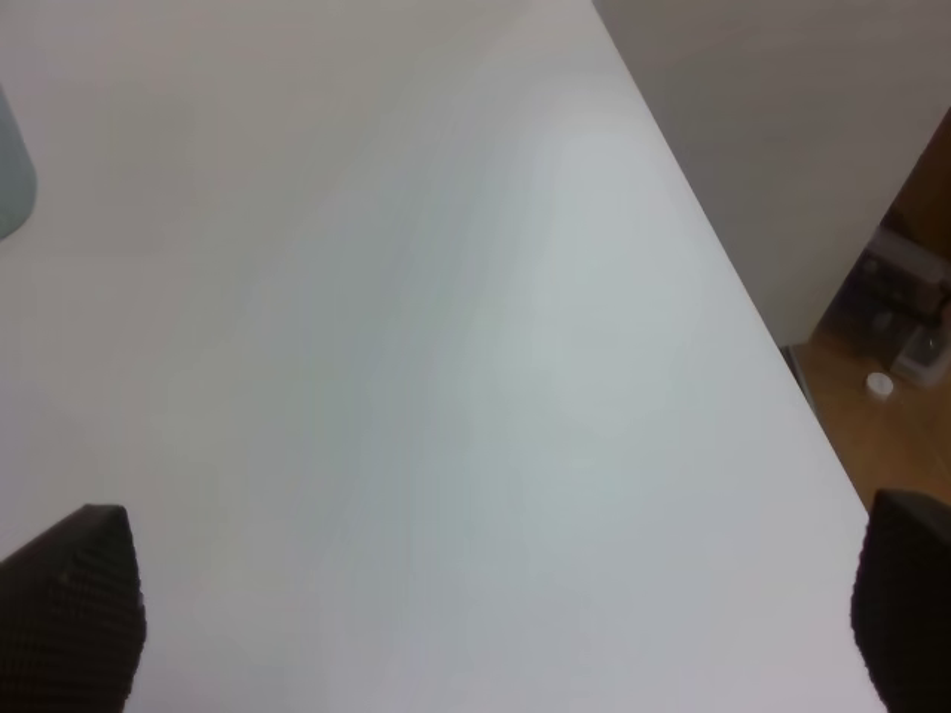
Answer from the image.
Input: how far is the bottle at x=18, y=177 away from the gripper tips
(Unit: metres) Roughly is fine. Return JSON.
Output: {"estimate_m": 0.42}
